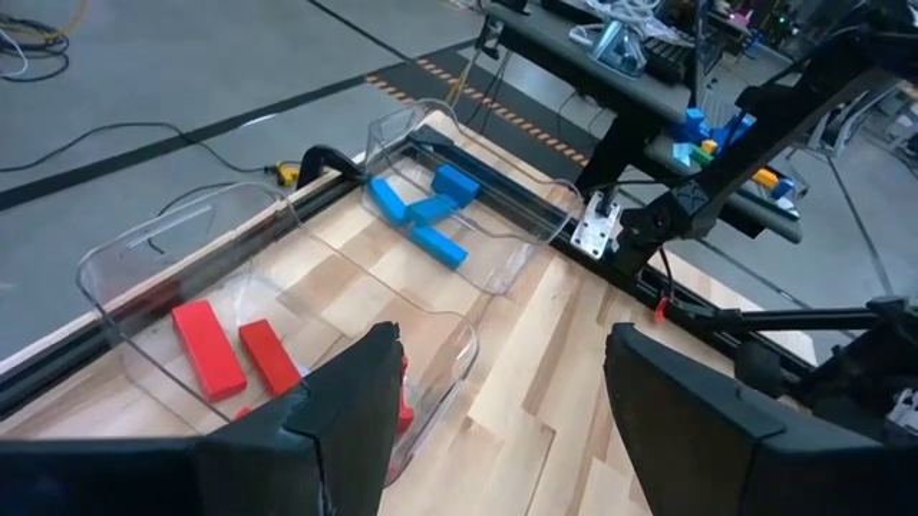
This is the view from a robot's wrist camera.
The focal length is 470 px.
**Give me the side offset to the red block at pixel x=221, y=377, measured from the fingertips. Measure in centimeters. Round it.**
20 centimeters to the left

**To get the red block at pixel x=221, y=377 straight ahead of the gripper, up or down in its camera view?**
down

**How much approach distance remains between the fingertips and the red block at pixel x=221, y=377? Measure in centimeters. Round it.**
about 22 centimeters

